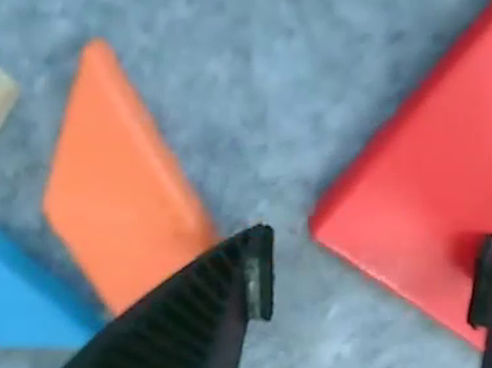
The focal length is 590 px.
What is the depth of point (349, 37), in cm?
11.3
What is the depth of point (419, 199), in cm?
11.7
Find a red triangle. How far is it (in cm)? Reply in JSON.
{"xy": [451, 172], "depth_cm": 11.6}
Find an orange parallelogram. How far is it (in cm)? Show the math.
Pixel: (128, 213)
Edges: (45, 212), (164, 143)
Apparent size = sqrt((164 - 45)^2 + (212 - 143)^2) = 138 px
True size: about 2.8 cm
Distance = focal length * true size / apparent size = 590 * 2.8 / 138 = 12.0 cm
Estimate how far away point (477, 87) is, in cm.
11.0
